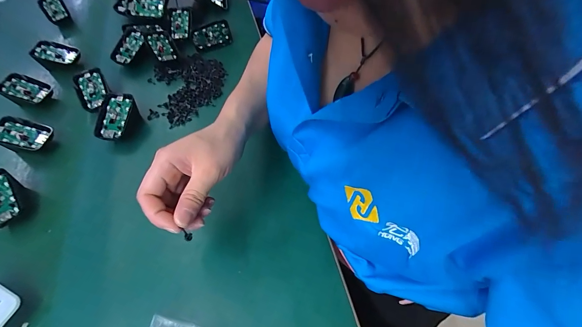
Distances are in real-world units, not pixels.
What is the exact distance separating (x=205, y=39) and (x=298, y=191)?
0.342 m

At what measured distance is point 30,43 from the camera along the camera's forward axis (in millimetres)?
792

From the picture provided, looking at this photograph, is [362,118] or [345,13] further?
[345,13]

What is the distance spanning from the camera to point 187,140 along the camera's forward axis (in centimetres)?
27.5

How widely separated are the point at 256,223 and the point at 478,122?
10.72 inches

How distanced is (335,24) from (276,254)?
24.0cm

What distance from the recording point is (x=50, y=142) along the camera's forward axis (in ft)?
1.413

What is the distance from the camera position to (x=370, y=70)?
0.186 metres

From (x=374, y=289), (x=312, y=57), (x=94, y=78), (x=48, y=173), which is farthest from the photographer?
(x=94, y=78)

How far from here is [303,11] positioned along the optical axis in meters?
0.199

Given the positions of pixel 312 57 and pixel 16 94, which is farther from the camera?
pixel 16 94

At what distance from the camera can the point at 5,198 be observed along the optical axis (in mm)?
365

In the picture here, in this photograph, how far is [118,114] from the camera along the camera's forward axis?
0.423 m

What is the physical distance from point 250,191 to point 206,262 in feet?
0.314

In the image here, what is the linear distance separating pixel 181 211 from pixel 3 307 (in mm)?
217

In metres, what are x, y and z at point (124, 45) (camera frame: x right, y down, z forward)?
(-0.285, -0.202, 0.510)

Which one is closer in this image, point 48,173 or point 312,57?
point 312,57

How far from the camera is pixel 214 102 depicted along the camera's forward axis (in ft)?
1.540

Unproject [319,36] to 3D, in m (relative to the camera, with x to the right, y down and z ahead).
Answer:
(0.020, -0.090, 0.211)

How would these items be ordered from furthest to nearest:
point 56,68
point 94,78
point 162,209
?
point 56,68, point 94,78, point 162,209

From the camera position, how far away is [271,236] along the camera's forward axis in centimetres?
34.7

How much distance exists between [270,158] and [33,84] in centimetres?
41.5

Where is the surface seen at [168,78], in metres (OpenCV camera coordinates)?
(-0.205, -0.143, 0.500)
